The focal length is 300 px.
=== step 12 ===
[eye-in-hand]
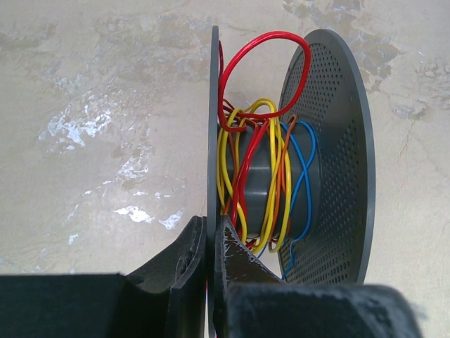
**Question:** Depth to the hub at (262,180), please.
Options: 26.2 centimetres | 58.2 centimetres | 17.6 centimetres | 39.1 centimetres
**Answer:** 17.6 centimetres

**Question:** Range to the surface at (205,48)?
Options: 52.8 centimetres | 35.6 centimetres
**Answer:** 35.6 centimetres

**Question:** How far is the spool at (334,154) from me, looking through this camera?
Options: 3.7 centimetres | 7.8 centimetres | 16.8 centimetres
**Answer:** 16.8 centimetres

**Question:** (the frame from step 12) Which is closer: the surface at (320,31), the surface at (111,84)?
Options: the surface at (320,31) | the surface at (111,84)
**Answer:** the surface at (320,31)

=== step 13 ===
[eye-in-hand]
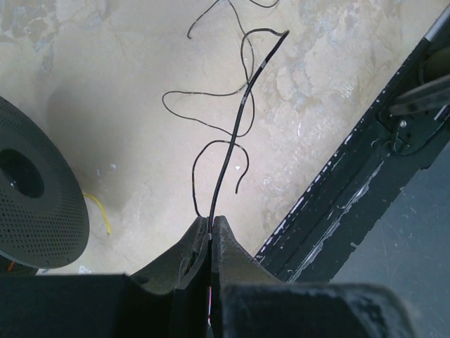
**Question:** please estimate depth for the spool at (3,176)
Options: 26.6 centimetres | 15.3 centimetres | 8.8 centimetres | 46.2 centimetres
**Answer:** 26.6 centimetres

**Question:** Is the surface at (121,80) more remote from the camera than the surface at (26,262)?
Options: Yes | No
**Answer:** Yes

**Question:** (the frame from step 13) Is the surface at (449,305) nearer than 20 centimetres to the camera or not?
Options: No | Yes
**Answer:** No

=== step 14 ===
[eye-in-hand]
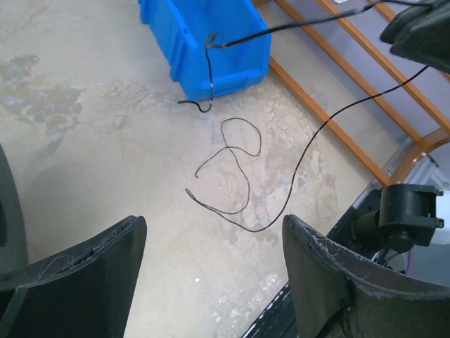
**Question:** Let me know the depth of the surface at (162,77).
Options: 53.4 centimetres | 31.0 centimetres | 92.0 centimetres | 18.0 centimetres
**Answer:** 53.4 centimetres

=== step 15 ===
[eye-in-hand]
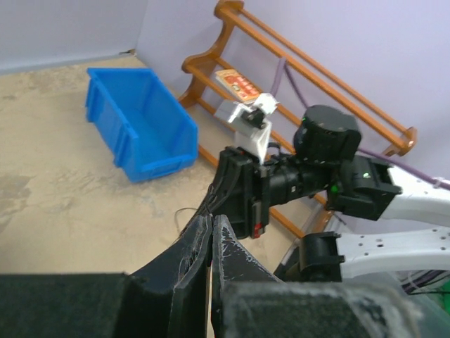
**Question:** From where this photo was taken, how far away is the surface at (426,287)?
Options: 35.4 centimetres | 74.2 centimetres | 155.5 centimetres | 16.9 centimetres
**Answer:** 74.2 centimetres

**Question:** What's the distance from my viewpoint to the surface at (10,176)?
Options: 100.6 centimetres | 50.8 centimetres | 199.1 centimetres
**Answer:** 50.8 centimetres

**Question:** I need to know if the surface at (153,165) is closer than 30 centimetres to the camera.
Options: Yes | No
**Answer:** No

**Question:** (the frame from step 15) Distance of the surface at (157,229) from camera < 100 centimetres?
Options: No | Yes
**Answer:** Yes

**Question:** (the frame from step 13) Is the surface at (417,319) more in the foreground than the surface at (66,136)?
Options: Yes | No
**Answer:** No

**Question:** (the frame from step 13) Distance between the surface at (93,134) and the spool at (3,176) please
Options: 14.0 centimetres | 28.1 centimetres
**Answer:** 14.0 centimetres

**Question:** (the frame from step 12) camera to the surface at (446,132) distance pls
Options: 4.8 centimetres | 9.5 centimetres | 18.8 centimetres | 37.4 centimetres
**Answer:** 37.4 centimetres

